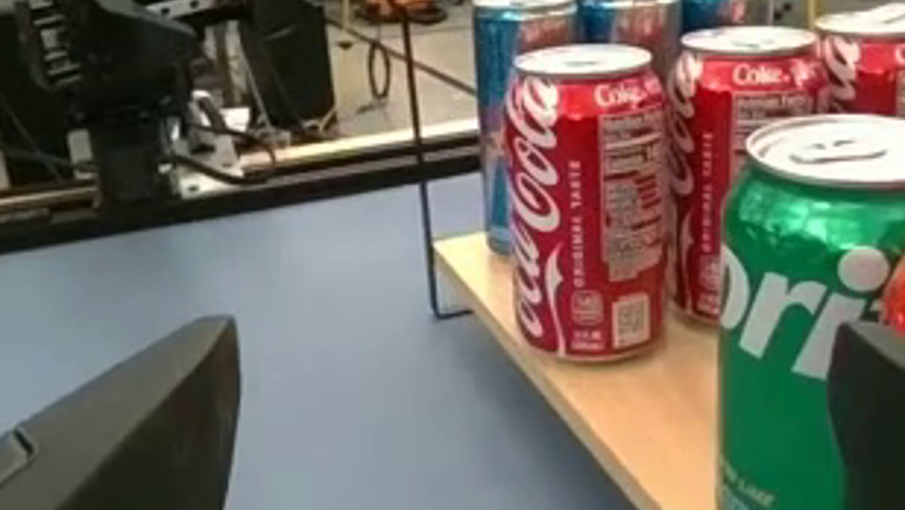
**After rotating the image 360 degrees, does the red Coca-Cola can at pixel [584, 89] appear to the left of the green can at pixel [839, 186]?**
yes

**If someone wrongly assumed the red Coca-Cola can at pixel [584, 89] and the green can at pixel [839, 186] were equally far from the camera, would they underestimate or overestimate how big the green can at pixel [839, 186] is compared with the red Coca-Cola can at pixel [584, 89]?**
overestimate

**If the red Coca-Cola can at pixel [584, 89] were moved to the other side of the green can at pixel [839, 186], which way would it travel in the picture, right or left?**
right

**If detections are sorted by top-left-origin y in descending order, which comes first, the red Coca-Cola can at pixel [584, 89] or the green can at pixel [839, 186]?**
the green can

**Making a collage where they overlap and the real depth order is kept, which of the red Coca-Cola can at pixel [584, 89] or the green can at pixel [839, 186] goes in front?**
the green can

